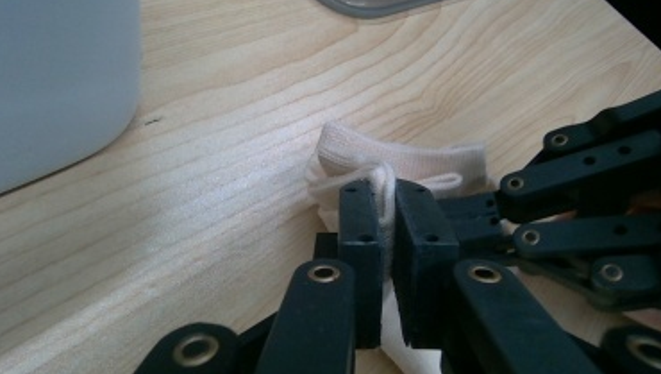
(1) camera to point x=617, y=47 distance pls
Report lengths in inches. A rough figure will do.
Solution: roughly 14 in
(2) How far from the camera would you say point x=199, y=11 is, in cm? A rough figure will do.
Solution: roughly 19 cm
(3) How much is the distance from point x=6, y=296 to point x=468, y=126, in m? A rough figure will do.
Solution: roughly 0.21 m
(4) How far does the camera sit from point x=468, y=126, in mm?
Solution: roughly 216 mm
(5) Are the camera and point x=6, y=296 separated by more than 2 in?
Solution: yes
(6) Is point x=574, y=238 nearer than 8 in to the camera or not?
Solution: yes
